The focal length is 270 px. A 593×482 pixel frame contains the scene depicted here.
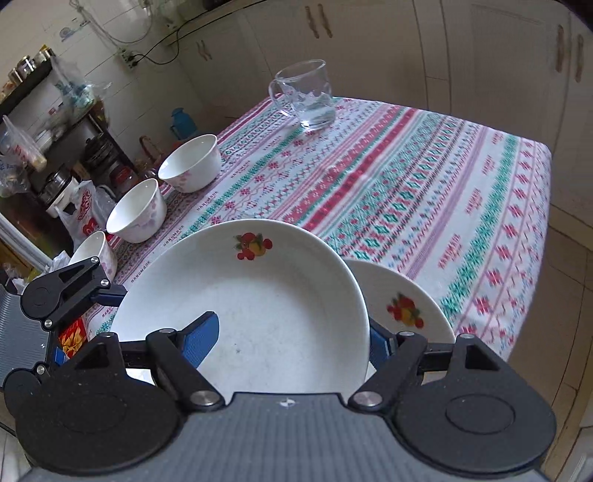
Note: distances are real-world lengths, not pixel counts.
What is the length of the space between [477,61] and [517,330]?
2.565 ft

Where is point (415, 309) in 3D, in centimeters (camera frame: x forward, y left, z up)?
(16.5, -8.4, -3.5)

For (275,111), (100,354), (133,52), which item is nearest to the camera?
(100,354)

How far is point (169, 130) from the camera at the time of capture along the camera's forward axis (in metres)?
1.637

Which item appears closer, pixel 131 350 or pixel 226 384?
pixel 131 350

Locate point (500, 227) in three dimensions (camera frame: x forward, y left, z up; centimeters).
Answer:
(20.4, -20.3, 2.6)

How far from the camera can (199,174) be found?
376mm

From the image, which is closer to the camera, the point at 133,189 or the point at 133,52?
the point at 133,189

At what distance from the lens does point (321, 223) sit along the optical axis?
0.942ft

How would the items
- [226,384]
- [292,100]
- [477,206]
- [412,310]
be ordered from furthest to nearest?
[292,100], [477,206], [412,310], [226,384]

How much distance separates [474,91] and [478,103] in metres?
0.043

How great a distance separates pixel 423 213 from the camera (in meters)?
0.248

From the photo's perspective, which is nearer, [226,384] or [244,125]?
[226,384]

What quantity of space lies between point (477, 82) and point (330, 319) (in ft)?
2.842

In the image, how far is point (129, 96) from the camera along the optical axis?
135.2 centimetres

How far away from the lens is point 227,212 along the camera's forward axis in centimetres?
35.4

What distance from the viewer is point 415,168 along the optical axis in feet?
0.939

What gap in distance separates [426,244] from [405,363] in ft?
0.609

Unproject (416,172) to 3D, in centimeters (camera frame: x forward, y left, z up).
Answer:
(28.2, -14.8, 9.4)

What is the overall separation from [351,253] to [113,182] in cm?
164.4

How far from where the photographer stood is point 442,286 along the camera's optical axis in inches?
7.90

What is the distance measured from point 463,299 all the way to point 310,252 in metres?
0.137

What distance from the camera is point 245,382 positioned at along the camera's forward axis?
144 mm
